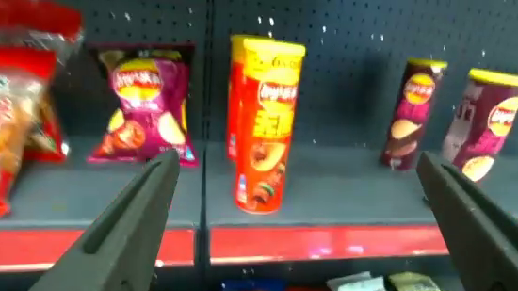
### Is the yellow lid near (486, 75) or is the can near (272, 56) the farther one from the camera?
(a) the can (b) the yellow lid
(b) the yellow lid

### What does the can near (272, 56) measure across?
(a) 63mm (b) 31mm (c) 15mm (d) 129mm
(a) 63mm

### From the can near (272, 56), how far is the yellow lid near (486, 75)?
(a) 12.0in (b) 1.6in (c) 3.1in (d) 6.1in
(a) 12.0in

